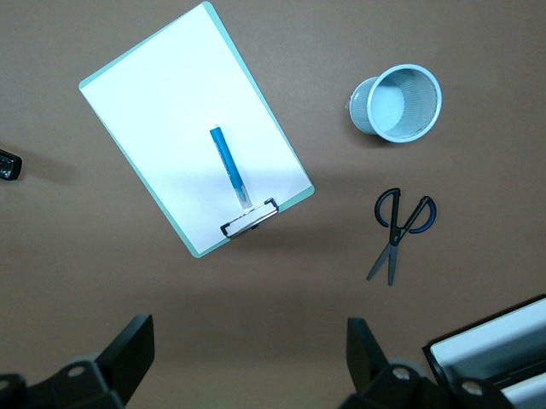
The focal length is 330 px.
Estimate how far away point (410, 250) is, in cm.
53.8
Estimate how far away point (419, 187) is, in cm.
51.4
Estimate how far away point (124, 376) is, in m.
0.120
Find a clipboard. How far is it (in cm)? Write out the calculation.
Position in the image: (184, 83)
Endpoints: (142, 41), (241, 214)
Span in pixels = √((241 − 142)² + (214 − 41)²) = 199 px
Actual span ≈ 28.2 cm
Distance from the camera = focal length × actual span / span in pixels = 330 × 28.2 / 199 = 46.8 cm
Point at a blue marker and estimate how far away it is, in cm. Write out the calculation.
Position in the image: (217, 134)
Endpoints: (214, 128), (248, 208)
Span in pixels = √((248 − 214)² + (208 − 128)²) = 87 px
Actual span ≈ 13.0 cm
Distance from the camera = focal length × actual span / span in pixels = 330 × 13.0 / 87 = 49.3 cm
